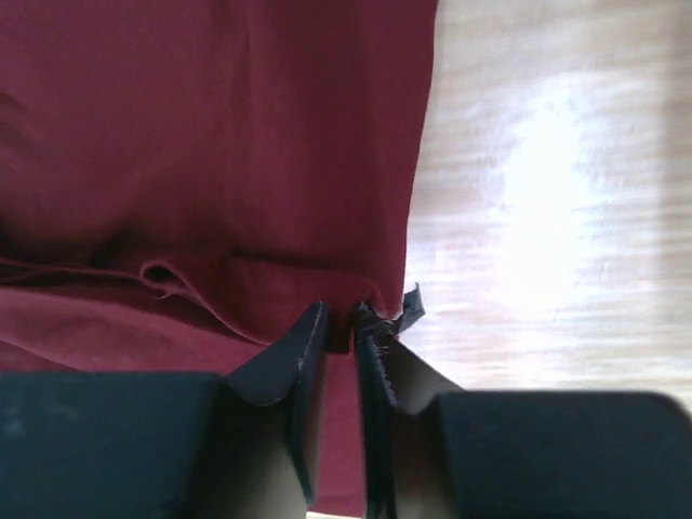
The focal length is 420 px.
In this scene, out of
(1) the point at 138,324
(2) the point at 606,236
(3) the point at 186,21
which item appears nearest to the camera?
(3) the point at 186,21

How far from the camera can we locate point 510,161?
0.164m

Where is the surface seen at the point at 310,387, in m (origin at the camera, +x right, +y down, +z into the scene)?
(-0.007, 0.026, 0.085)

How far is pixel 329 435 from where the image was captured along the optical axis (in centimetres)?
20.9

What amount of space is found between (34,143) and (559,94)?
0.216 meters

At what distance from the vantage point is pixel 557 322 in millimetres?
193

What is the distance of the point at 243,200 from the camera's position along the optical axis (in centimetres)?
17.7

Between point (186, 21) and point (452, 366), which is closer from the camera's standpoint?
point (186, 21)

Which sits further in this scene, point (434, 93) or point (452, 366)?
point (452, 366)

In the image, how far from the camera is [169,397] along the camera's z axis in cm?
3.3

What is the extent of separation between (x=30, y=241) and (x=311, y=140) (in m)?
0.151

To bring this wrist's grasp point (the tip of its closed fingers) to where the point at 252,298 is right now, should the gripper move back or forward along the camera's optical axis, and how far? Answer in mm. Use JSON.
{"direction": "forward", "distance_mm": 28}

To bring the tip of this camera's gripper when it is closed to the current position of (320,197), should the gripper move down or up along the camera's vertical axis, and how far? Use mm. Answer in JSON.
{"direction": "up", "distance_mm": 42}

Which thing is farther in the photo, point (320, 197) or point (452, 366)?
point (452, 366)

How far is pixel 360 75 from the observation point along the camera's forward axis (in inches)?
5.87

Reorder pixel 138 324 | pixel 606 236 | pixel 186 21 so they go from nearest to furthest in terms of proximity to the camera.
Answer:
1. pixel 186 21
2. pixel 606 236
3. pixel 138 324

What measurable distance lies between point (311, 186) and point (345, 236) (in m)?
0.024

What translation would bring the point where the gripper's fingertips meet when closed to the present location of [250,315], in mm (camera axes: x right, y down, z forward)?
(-38, 5, 28)

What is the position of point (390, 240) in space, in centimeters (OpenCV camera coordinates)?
(1.7, -0.7, 17.1)

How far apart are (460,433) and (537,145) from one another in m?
0.154

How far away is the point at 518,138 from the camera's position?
0.525ft

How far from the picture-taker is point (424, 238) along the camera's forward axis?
184 mm

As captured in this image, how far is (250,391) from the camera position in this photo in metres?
0.071

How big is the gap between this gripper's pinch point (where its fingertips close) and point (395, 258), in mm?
37

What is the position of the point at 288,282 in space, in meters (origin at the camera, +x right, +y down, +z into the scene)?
(-0.024, 0.010, 0.174)

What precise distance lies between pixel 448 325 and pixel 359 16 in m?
0.136
